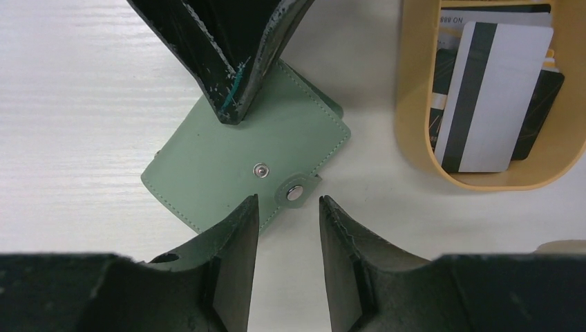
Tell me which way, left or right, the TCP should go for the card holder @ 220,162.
Left.

